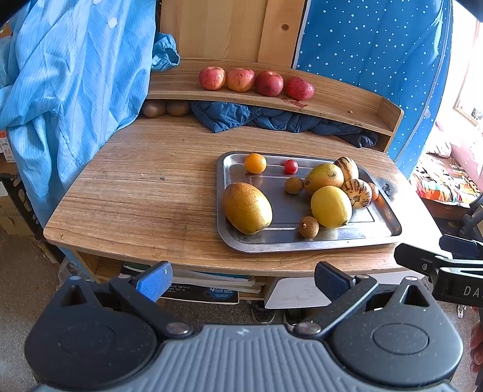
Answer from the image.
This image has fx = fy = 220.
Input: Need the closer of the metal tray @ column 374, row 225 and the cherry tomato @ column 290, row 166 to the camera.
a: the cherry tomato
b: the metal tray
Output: b
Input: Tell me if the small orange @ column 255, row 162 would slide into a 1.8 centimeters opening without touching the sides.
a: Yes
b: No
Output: b
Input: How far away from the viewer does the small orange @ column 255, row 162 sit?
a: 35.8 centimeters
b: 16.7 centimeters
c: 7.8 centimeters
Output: a
